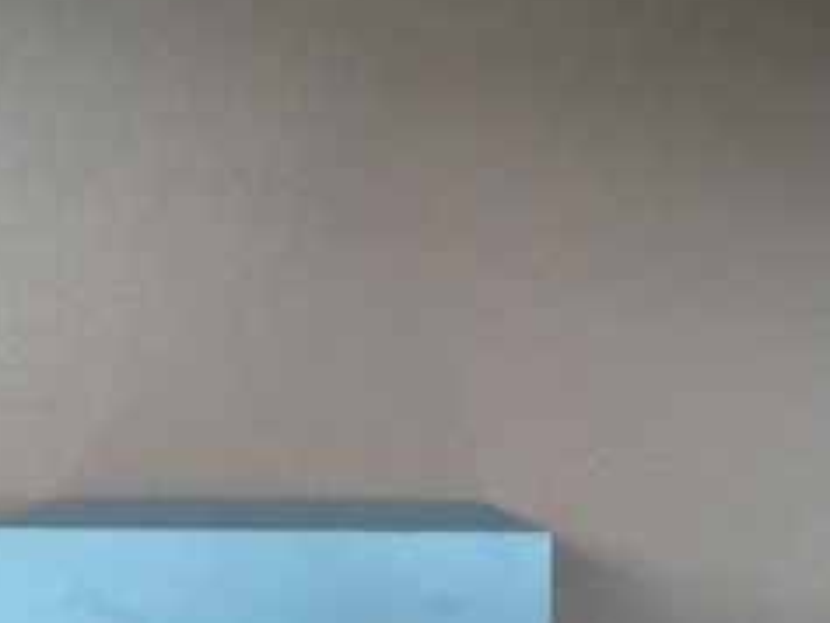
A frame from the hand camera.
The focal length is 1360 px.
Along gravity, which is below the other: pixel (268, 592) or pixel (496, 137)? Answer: pixel (496, 137)
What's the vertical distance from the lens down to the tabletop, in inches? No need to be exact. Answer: 11
